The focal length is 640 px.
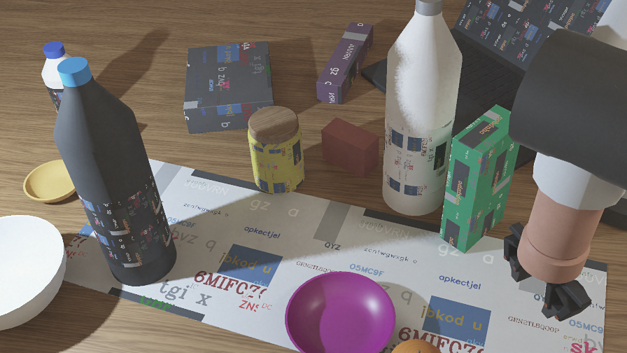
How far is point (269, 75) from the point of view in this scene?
1066 millimetres

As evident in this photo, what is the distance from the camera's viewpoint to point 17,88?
1163mm

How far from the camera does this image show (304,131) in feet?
3.408

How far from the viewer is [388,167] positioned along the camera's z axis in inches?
34.11

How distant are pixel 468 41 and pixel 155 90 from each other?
572 mm

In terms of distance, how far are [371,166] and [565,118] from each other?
0.518m

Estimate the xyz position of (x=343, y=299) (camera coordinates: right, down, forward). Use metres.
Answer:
(0.038, 0.151, 0.794)

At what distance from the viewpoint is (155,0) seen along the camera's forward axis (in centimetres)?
137.1

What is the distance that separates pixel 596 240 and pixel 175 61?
78.0 centimetres

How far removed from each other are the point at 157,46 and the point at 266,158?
48.4cm

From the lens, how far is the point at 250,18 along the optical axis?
1.299 m

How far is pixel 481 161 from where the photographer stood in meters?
0.728

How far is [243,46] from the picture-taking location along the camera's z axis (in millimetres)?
1132

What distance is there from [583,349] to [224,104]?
2.010ft

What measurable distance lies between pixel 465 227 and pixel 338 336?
21.1 cm

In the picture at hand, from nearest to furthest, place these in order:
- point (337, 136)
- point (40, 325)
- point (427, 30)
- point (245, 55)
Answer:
point (427, 30) < point (40, 325) < point (337, 136) < point (245, 55)

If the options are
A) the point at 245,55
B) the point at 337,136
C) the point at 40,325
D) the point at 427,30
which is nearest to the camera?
the point at 427,30

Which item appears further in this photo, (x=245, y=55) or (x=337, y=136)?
(x=245, y=55)

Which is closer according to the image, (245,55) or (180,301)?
(180,301)

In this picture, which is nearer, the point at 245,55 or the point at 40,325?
the point at 40,325

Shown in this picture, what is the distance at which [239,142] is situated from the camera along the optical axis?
1.027m

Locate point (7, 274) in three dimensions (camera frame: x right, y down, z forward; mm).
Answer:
(-403, 129, 847)

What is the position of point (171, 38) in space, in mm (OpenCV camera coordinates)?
(-278, -270, 1260)
